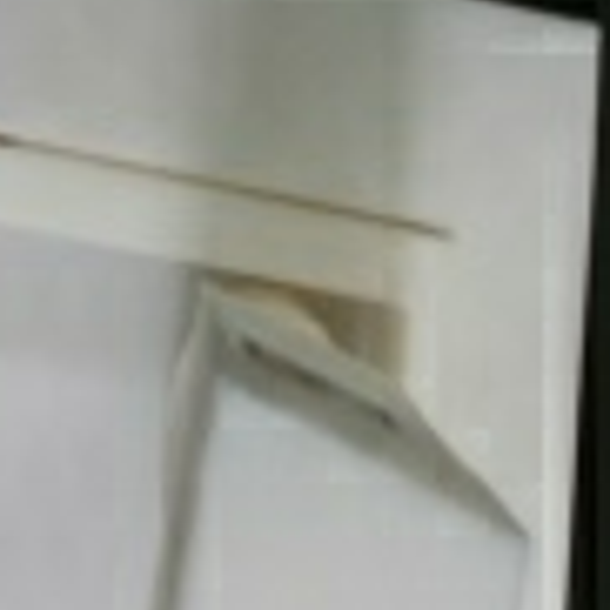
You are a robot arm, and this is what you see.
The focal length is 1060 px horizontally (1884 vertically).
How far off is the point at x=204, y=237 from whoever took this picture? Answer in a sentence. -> The estimated depth of the point at x=204, y=237 from the camera is 6.2 in.
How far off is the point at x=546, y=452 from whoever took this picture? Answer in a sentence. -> The estimated depth of the point at x=546, y=452 from the camera is 6.5 in.
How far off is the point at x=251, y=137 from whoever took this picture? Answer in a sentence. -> The estimated depth of the point at x=251, y=137 from the camera is 6.2 in.
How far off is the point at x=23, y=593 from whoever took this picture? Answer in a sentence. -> The estimated depth of the point at x=23, y=593 from the camera is 7.2 in.
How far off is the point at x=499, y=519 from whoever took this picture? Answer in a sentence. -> The estimated depth of the point at x=499, y=519 from the camera is 4.0 in.
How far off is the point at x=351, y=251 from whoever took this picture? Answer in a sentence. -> The estimated depth of the point at x=351, y=251 from the camera is 6.3 in.
